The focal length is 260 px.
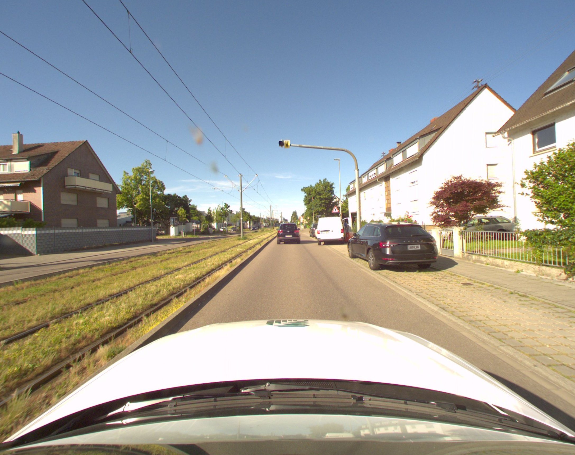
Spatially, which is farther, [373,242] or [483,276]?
[373,242]

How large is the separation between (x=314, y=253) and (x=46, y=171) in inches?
1111

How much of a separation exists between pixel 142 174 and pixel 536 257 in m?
52.8

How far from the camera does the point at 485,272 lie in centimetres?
681

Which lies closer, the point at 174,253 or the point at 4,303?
the point at 4,303

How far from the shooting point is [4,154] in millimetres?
27721

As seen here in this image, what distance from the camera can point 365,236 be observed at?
29.3 ft

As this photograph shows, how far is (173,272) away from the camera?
8.58 m

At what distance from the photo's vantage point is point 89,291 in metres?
6.28

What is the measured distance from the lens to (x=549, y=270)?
617 centimetres

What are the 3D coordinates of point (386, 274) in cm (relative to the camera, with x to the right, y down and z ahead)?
(276, 129, 719)

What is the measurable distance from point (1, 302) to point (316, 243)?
646 inches

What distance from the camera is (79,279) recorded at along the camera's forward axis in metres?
7.89

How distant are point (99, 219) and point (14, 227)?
579 inches

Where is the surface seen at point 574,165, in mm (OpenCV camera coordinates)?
(6282, -1350, 5681)

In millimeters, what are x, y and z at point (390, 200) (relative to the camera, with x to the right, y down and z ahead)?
(12083, -3142, 30332)

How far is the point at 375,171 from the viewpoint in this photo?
35.6 m

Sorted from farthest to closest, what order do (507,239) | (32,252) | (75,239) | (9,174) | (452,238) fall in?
(9,174), (75,239), (32,252), (452,238), (507,239)

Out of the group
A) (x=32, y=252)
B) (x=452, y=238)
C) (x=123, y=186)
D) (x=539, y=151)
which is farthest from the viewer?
(x=123, y=186)

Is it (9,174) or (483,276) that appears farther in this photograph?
(9,174)

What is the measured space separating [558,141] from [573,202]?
8.84 metres

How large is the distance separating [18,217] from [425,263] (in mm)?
34423

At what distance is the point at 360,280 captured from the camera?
22.1 ft
